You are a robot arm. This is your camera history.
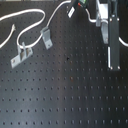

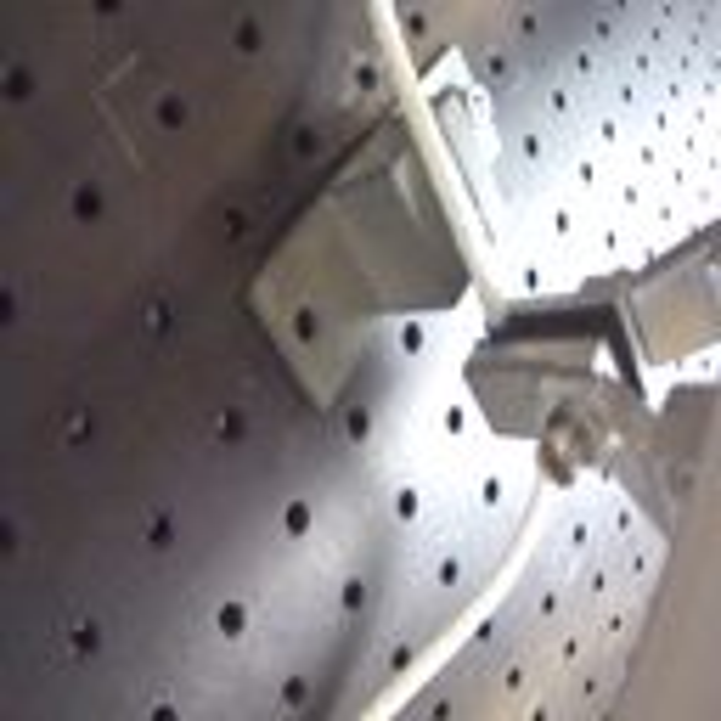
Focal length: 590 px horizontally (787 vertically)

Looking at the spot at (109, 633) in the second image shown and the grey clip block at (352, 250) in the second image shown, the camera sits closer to the spot at (109, 633) in the second image shown.
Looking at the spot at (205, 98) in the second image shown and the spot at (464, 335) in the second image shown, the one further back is the spot at (464, 335) in the second image shown.
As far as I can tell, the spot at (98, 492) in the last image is 11.4 centimeters from the camera.
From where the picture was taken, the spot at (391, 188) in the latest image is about 12.4 centimeters away.
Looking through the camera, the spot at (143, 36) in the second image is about 11.6 centimeters away.
